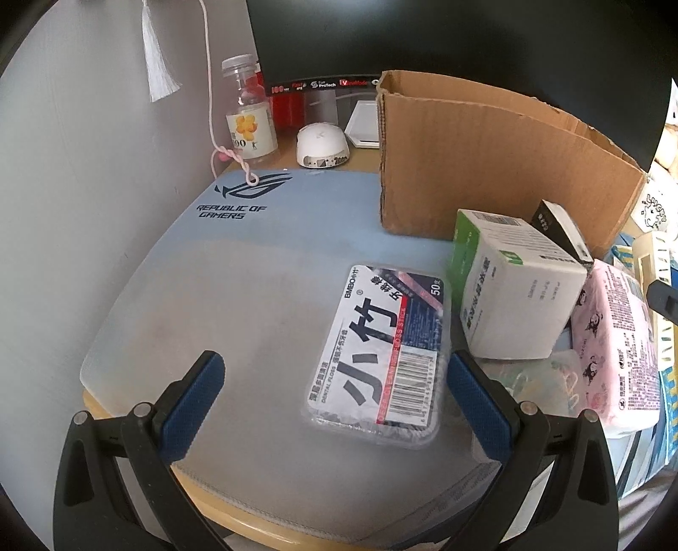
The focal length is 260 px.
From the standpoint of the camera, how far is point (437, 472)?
0.09 meters

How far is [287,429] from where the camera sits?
0.11m

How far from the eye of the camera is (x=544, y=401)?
8.2 centimetres

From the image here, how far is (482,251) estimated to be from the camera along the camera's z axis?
3.88 inches

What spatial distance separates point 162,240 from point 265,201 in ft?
0.38

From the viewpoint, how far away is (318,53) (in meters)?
0.20

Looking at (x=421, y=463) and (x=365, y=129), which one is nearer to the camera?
(x=421, y=463)

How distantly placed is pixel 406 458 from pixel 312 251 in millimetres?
146

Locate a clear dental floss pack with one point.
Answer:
[384, 352]

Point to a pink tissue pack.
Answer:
[618,343]

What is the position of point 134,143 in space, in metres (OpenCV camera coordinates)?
(-0.213, -0.143, 0.188)

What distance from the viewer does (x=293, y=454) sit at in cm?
10.2

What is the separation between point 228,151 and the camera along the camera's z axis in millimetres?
267

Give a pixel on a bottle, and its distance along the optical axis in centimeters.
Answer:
(250, 123), 25.2 centimeters

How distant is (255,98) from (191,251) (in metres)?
0.19

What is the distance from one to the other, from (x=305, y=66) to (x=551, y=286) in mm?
287

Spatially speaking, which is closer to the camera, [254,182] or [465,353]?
[465,353]

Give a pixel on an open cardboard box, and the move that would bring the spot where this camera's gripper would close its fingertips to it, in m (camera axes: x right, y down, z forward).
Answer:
(500, 170), offset (0.097, -0.098, -0.008)

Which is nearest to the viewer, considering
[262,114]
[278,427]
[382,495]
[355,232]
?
[382,495]

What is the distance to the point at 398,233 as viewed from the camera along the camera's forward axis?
187 mm

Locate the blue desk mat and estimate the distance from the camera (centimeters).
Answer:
(271, 254), 19.0 centimeters

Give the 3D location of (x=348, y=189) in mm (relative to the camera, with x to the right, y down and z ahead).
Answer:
(13, -84, 239)
